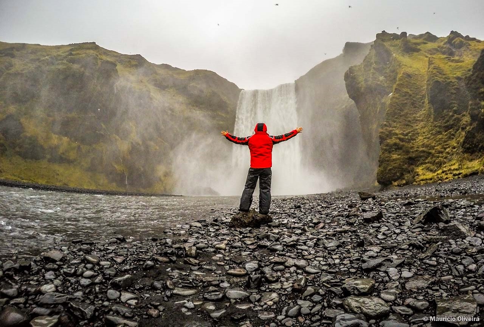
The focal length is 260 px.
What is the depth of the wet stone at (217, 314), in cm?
353.3
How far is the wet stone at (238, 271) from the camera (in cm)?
486.3
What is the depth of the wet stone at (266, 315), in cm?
348.2
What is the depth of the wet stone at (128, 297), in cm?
386.1
